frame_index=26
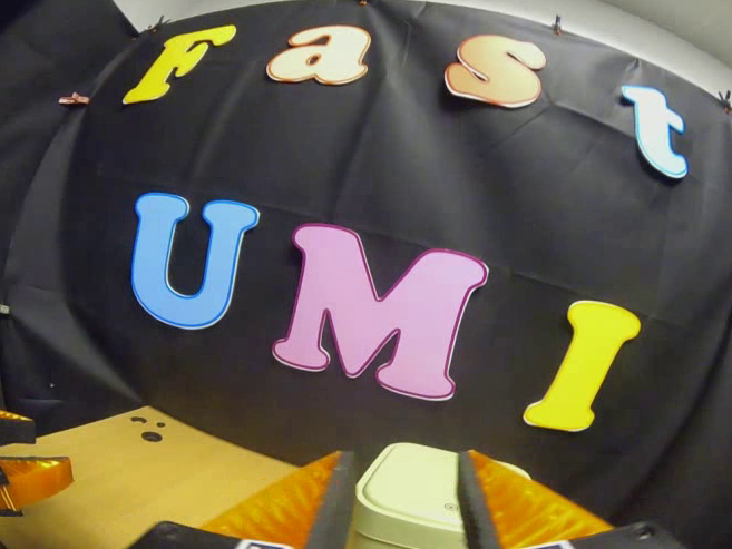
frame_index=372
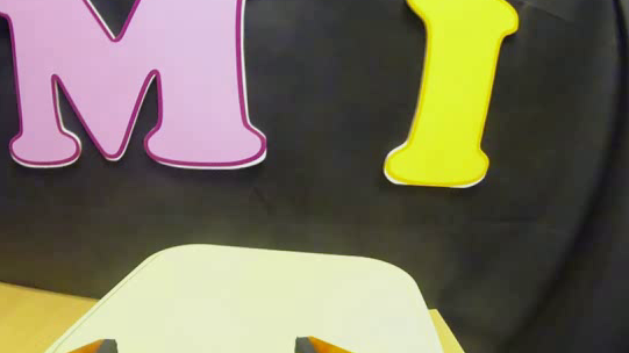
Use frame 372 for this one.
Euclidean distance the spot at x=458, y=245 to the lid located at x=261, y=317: 437 mm
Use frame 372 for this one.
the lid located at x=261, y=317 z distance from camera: 202 mm
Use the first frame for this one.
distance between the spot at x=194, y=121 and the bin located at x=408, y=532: 872 mm
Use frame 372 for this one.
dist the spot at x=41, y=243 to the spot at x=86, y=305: 176 mm
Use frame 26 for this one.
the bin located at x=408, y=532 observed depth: 251 mm
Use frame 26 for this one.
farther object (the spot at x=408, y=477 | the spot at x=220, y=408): The spot at x=220, y=408
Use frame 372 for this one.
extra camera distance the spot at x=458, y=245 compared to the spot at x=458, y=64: 131 mm
